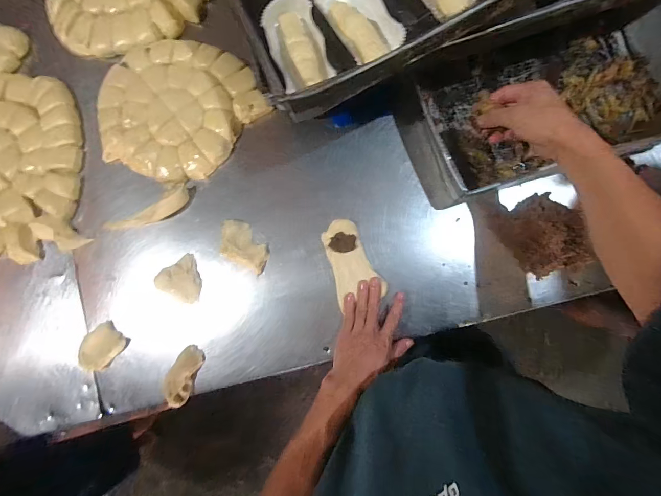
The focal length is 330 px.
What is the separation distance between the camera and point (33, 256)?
0.595 m

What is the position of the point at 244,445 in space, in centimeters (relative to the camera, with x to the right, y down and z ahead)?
(-44.4, 101.3, 169.4)

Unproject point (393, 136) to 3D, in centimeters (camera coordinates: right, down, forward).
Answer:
(10.7, -19.1, 56.2)

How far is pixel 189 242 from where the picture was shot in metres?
0.570

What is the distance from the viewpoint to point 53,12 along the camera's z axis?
1.992 feet

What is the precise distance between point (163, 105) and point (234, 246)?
0.273 meters

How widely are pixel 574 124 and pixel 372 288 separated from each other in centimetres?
33.1

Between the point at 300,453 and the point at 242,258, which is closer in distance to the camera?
the point at 300,453

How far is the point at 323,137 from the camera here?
56.5 cm

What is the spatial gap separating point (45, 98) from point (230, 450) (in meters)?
1.681

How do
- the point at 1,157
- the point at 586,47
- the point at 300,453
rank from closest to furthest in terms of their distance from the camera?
the point at 300,453 < the point at 586,47 < the point at 1,157

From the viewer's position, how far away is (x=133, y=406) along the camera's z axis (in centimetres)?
58.0

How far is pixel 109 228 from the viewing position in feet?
1.919

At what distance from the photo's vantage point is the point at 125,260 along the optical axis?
579 millimetres

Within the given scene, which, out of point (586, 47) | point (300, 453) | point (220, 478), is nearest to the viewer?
point (300, 453)

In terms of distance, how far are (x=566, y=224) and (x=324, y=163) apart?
1.283 feet

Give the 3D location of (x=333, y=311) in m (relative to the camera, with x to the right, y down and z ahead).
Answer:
(0.004, 0.107, 0.561)

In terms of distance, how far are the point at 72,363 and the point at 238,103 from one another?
21.41 inches

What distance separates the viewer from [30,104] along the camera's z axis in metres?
0.607

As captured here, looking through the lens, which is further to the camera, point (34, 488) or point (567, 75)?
point (34, 488)

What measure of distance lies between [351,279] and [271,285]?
0.136m

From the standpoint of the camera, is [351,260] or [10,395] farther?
[10,395]

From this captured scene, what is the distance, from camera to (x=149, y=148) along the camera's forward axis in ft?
1.868
